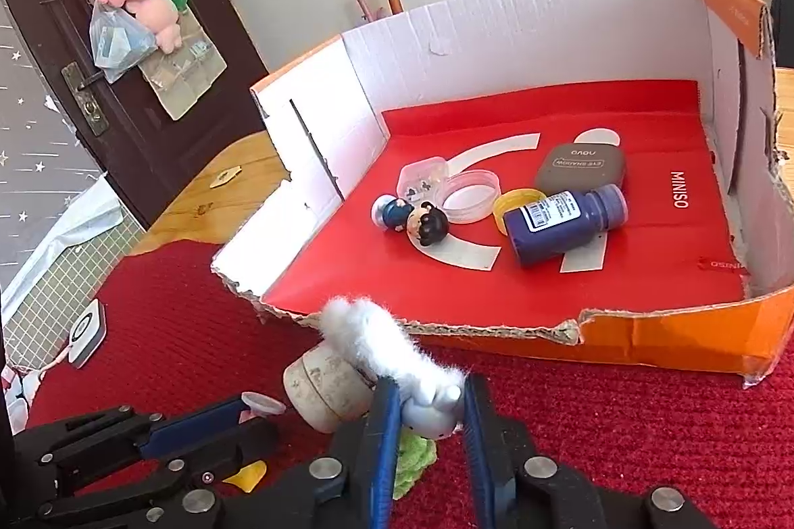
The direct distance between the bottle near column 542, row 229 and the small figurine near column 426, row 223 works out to 0.068 meters.
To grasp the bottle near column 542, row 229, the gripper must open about 0.026 meters.
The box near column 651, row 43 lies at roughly 0.213 meters from the camera.
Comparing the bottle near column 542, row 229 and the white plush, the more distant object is the bottle.
